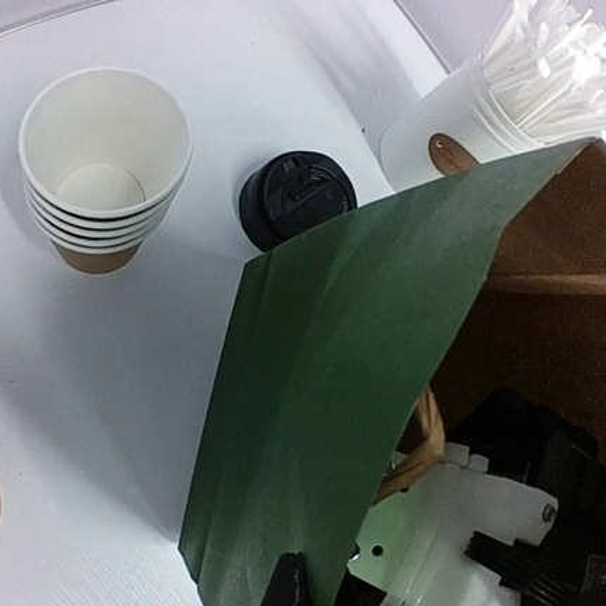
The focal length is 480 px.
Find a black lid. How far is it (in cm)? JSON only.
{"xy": [303, 189], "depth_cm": 36.0}
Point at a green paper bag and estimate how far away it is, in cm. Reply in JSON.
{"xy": [396, 293], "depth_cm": 9.2}
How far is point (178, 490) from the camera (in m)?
0.319
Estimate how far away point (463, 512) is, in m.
0.134
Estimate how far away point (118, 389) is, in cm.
31.5
